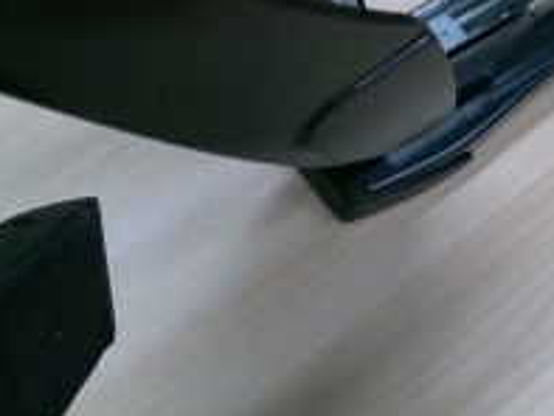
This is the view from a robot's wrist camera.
### Give me the difference in range between pixel (400, 310) and pixel (307, 7), the first being farther. I need it in cm.
Pixel (400, 310) is farther by 9.3 centimetres.

### Estimate the camera's range to pixel (296, 240). I need it in cm.
Around 19.3 centimetres.

### Estimate the true distance between pixel (153, 178) and pixel (400, 310). I need it in cm.
Around 8.9 centimetres.

### Check whether the distance from the camera to pixel (150, 172) is below 10 centimetres. Answer yes or no.
No.

### For this image, determine the depth of pixel (153, 178). I need it in cm.
About 20.2 centimetres.

